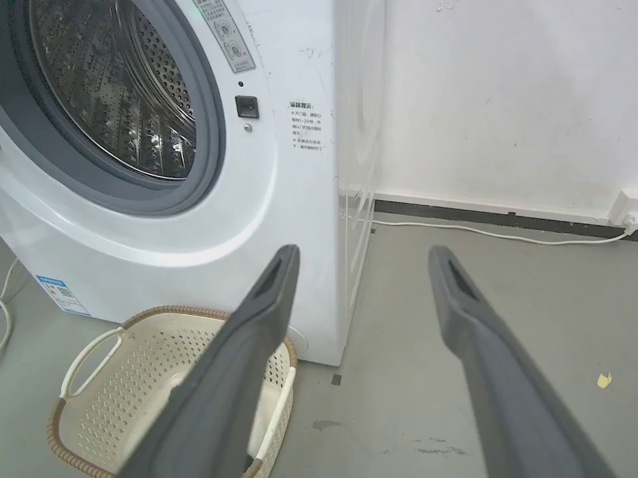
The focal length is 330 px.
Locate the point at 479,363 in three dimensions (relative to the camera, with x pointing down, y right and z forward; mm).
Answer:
(28, 36, 69)

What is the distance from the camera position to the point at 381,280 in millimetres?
782

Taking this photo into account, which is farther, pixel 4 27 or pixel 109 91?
pixel 109 91

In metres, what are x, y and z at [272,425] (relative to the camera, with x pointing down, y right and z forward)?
(0.222, -0.056, 0.394)

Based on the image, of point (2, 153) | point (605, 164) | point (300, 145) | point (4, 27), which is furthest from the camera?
point (605, 164)

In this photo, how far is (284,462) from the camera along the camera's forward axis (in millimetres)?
507

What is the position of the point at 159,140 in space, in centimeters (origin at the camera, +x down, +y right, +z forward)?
(-18.5, -29.7, 63.3)

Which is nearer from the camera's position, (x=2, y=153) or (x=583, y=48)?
(x=2, y=153)

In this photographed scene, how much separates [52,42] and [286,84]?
1.464ft

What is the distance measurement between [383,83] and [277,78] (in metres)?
0.537

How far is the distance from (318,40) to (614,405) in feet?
2.445

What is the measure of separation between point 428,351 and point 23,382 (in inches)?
30.21

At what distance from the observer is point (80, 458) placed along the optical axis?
0.396 metres

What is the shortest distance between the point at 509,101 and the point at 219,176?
673 millimetres

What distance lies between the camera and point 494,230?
875 millimetres

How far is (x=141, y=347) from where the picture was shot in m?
0.569

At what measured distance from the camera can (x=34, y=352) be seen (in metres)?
0.689

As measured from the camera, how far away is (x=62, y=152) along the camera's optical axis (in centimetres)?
49.7

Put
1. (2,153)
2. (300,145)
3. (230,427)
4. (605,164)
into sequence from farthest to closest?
(605,164) > (2,153) > (300,145) > (230,427)

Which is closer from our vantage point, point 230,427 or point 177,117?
point 230,427

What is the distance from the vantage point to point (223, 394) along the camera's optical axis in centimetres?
6.5

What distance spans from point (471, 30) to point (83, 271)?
878 mm

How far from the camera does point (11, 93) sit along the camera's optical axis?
445 millimetres
